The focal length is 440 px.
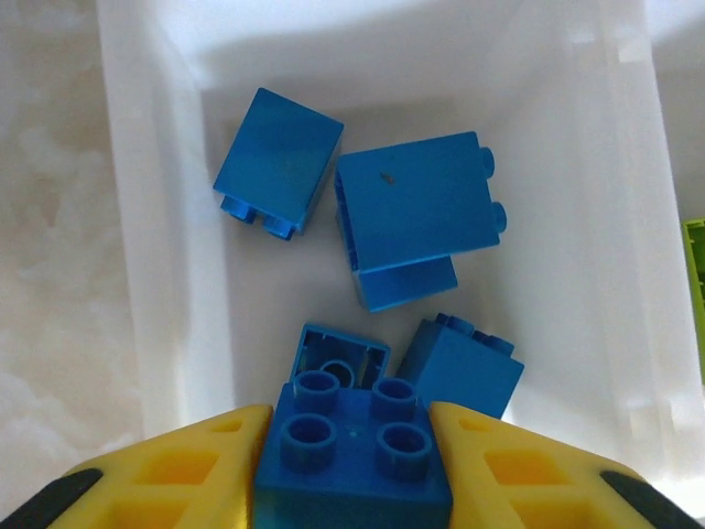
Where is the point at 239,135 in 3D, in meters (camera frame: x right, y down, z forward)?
(-0.035, -0.044, 0.145)

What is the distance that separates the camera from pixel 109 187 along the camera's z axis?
0.18 meters

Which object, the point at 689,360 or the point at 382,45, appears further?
the point at 382,45

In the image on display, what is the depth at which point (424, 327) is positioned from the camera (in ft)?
0.55

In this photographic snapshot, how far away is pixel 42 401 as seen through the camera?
173mm

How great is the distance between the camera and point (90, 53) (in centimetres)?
17.8

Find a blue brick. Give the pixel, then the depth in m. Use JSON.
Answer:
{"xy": [353, 468], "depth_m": 0.070}

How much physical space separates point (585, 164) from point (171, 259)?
0.10m

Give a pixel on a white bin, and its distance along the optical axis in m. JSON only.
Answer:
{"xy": [155, 277], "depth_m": 0.100}

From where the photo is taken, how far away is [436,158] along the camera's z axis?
0.380ft

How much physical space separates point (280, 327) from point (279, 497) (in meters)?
0.11

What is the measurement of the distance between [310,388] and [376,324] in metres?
0.09

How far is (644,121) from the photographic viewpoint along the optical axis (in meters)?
0.10

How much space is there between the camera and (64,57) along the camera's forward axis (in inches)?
7.00

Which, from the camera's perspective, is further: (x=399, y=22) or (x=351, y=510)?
(x=399, y=22)

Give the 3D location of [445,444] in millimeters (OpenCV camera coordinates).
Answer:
(17, 31, 75)

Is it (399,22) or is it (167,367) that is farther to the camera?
(399,22)

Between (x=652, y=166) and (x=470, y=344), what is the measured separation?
7.3 cm

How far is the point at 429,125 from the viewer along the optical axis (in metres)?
0.18
